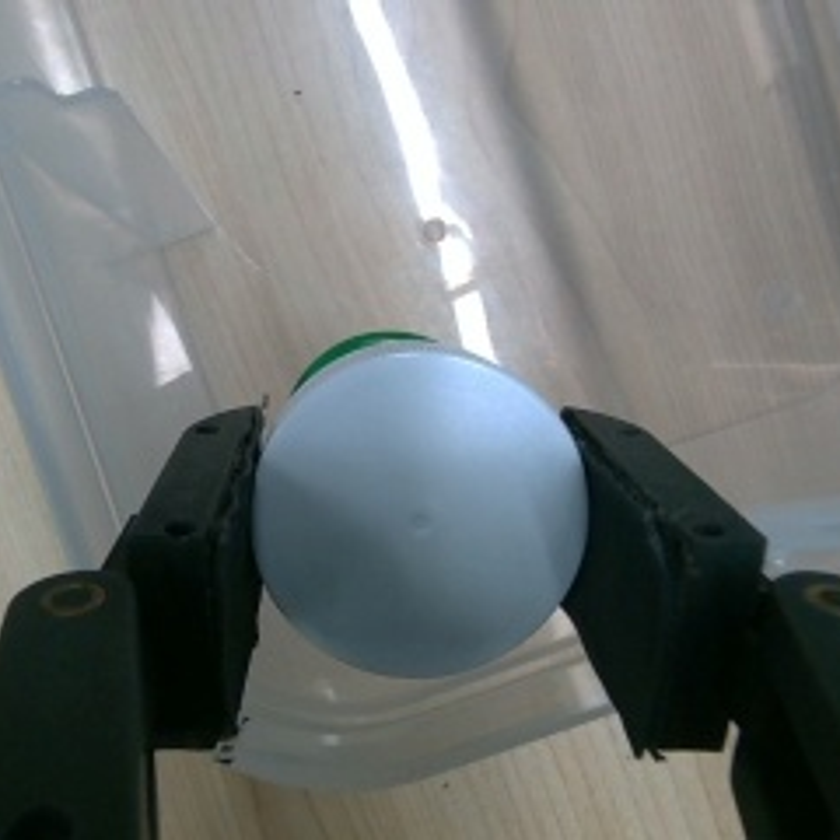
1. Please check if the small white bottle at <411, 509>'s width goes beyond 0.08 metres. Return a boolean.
false
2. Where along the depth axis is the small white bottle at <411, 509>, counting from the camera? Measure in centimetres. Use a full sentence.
From the lens, the small white bottle at <411, 509> is about 8.7 centimetres away.
